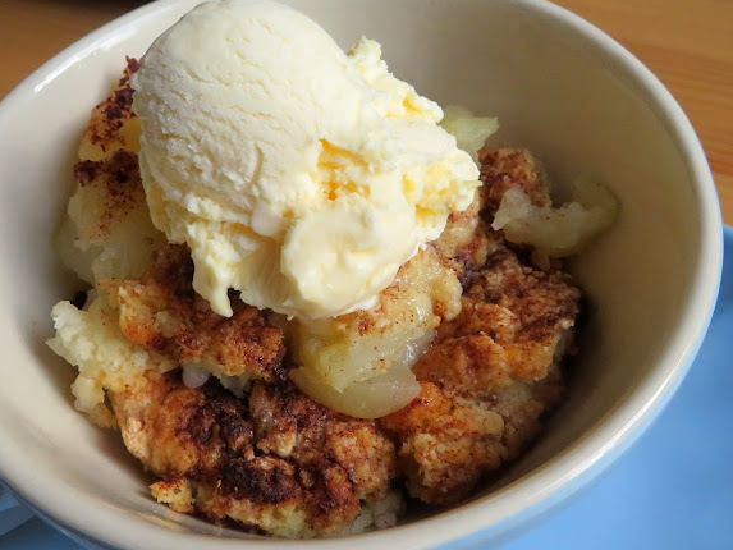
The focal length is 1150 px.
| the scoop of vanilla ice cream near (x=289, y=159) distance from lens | 7.4 inches |
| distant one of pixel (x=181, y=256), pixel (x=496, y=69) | pixel (x=496, y=69) |
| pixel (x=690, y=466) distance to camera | 8.9 inches |
